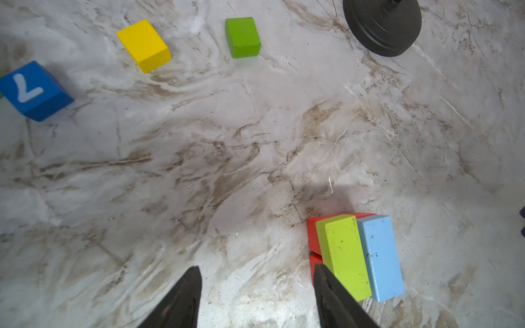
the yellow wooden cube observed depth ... 16.1 cm
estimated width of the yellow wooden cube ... 3.0 cm
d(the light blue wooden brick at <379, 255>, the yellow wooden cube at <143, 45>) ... 26.3 cm
